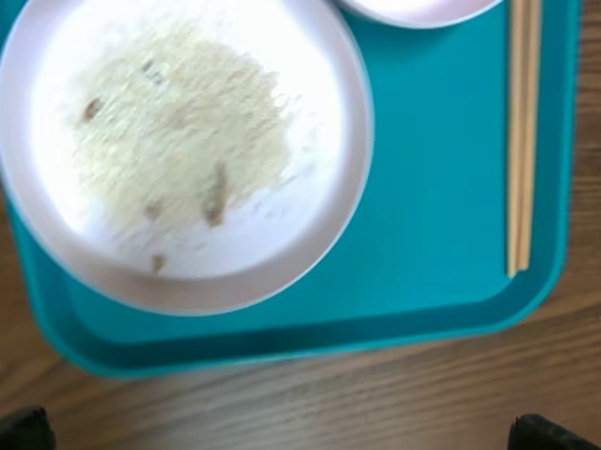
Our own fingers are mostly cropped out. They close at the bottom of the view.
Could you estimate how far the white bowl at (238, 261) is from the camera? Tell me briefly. Looks like 10.7 in.
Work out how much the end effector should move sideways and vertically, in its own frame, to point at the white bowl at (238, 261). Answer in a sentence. The gripper should go 1.0 in to the left and 1.8 in down.
